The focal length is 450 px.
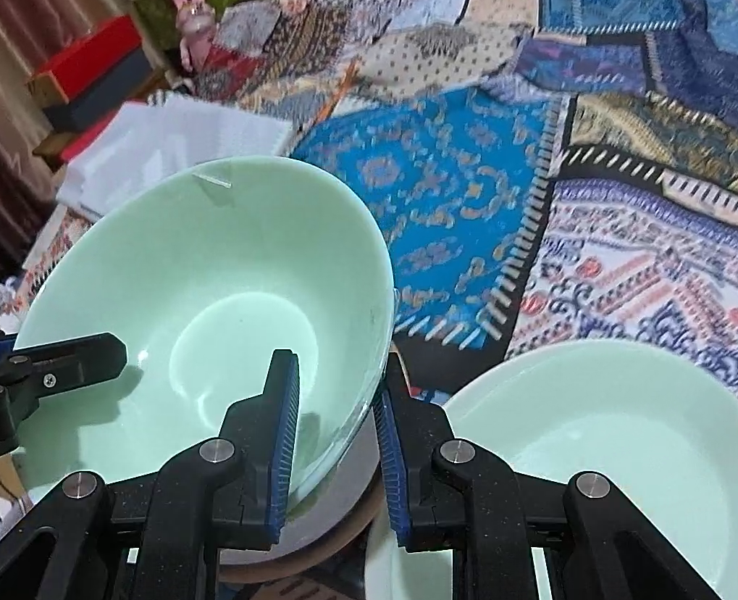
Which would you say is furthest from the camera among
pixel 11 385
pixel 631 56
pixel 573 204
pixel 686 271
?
pixel 631 56

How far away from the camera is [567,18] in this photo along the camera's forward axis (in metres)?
0.552

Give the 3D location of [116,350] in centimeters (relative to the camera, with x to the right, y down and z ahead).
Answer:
(-8.7, 1.9, 13.7)

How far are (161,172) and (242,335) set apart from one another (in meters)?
0.593

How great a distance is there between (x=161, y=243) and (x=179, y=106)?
2.095ft

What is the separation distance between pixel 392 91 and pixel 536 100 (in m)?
0.257

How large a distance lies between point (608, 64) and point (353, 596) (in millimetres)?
518

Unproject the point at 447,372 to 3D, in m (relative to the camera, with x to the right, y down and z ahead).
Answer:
(0.041, 0.038, 0.229)

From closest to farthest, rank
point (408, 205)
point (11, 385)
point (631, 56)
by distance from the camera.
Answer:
point (11, 385)
point (408, 205)
point (631, 56)

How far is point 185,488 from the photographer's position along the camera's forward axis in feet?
0.210

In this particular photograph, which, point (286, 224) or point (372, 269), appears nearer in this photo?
point (372, 269)

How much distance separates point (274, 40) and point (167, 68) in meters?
0.303

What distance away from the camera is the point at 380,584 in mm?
154

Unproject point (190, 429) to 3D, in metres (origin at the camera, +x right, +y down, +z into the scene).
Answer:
(-0.062, 0.047, 0.146)

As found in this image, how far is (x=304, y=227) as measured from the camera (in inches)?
5.76

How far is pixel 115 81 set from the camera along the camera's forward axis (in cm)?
80.4

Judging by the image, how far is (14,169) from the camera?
109.9cm

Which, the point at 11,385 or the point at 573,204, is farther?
the point at 573,204

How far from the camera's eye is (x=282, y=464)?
0.076 m

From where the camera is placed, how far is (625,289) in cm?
21.7

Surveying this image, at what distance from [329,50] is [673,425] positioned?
2.970ft

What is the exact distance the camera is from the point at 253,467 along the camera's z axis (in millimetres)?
73
